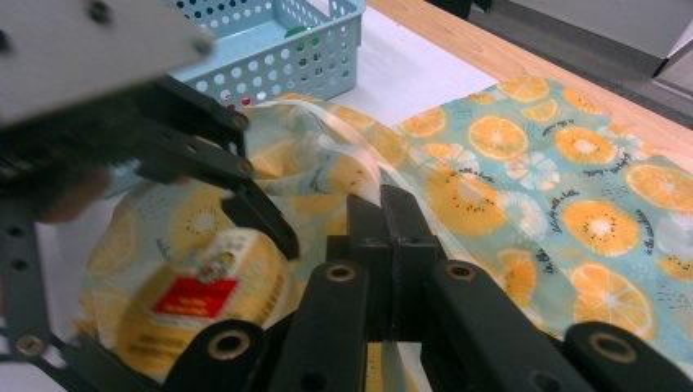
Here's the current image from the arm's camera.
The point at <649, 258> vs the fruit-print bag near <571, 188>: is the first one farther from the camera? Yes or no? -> no
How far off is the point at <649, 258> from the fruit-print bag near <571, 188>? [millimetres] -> 67 mm
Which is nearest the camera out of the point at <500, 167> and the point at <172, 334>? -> the point at <172, 334>
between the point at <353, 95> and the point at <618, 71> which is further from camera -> the point at <618, 71>
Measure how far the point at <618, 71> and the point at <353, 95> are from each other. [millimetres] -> 1546 mm
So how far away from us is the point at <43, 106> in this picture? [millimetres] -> 71 mm
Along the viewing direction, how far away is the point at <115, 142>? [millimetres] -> 116 mm
